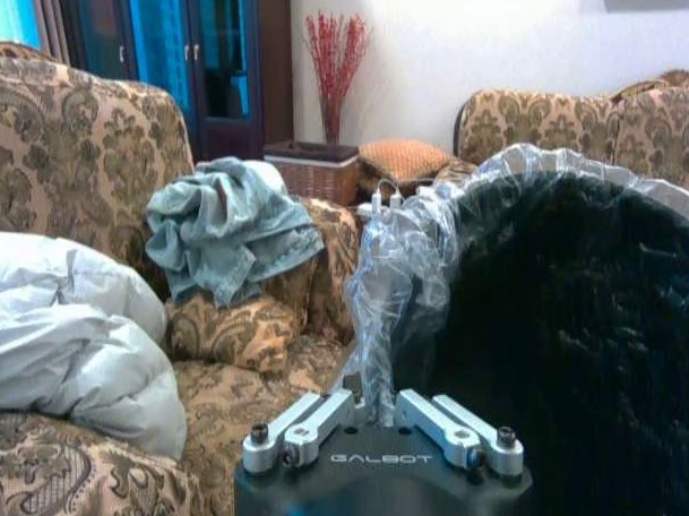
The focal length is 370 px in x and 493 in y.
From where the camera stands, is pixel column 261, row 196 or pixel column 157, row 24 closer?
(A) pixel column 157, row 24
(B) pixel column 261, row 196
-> (B) pixel column 261, row 196
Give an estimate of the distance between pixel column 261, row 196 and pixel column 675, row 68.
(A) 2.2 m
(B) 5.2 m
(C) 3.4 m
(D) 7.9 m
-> (A) 2.2 m
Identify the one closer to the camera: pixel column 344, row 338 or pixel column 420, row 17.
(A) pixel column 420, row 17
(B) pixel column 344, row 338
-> (B) pixel column 344, row 338
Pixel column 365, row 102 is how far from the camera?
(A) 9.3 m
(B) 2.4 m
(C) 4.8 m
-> (B) 2.4 m
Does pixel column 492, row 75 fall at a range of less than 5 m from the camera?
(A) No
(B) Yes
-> (B) Yes
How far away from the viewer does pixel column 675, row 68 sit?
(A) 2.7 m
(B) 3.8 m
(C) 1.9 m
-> (C) 1.9 m
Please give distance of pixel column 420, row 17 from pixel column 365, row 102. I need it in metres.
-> 0.5 m
